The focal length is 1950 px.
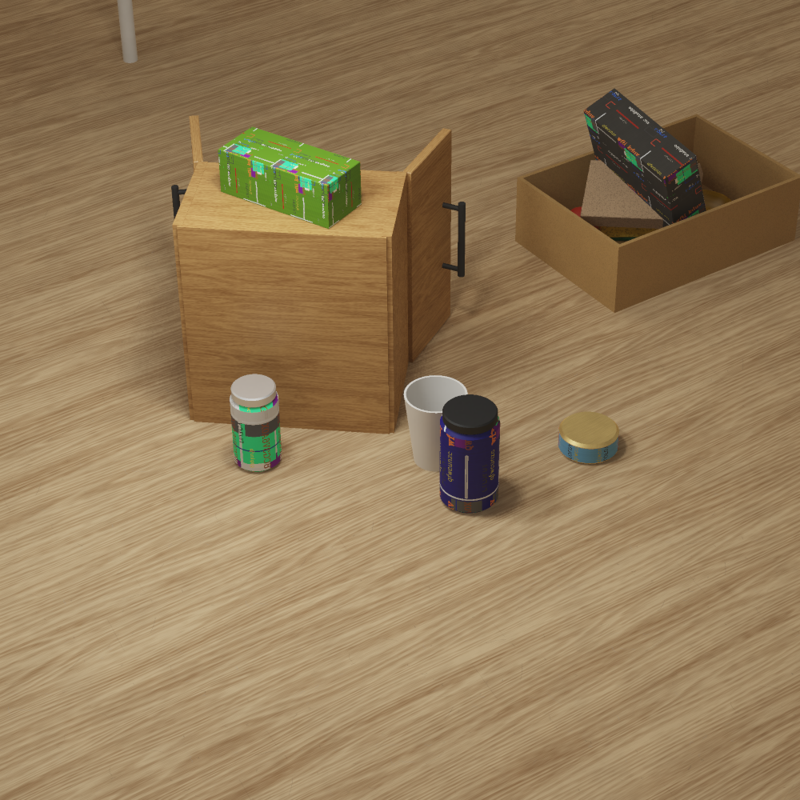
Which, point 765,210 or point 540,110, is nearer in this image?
point 765,210

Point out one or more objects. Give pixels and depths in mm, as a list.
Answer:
- cup (429, 416): 2657 mm
- can (588, 438): 2729 mm

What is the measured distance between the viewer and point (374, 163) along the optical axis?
3.433 m

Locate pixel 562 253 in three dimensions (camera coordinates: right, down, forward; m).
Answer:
(0.260, -0.234, 3.111)

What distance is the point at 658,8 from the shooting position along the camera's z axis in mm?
3933

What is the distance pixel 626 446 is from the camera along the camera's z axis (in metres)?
2.771

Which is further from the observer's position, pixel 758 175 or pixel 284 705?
pixel 758 175

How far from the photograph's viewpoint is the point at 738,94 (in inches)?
142.98

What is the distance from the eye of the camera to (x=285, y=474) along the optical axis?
8.942 ft

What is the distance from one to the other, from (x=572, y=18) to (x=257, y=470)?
5.115 feet

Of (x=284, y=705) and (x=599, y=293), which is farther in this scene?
(x=599, y=293)

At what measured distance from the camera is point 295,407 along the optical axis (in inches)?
109.85

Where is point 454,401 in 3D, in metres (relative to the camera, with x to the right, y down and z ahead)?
(0.073, 0.002, 2.609)

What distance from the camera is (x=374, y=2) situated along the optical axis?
397.0 centimetres

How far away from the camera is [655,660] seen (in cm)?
242.0

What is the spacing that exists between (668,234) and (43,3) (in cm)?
158.9

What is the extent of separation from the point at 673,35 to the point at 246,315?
4.859 feet

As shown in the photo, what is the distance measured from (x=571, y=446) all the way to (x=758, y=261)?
0.625 meters
